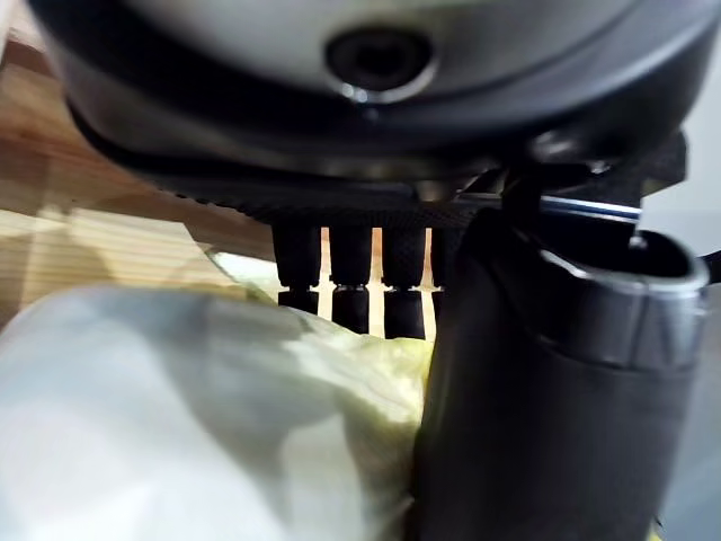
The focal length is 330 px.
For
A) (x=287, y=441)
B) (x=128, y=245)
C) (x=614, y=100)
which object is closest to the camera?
(x=614, y=100)

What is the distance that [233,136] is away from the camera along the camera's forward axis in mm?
48

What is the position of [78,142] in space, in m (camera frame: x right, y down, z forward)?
(-0.129, -0.064, 0.145)

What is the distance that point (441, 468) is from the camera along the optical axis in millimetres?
56

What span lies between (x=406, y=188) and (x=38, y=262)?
17.8 centimetres

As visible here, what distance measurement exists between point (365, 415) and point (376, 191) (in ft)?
0.17

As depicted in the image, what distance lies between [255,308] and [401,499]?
6.4cm

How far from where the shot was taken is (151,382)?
2.73 inches

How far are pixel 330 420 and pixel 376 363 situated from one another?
0.088ft

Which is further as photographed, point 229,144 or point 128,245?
point 128,245

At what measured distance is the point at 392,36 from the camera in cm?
3.7

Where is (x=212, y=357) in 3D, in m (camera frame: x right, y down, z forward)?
(-0.039, 0.016, 0.080)

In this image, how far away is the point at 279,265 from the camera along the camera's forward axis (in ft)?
0.41

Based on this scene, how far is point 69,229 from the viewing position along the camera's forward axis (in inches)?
6.05

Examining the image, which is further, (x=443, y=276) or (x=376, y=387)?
(x=443, y=276)

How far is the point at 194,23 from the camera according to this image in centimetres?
3.6

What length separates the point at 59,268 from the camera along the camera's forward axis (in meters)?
0.15

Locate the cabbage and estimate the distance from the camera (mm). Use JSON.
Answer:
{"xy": [170, 418], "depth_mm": 64}
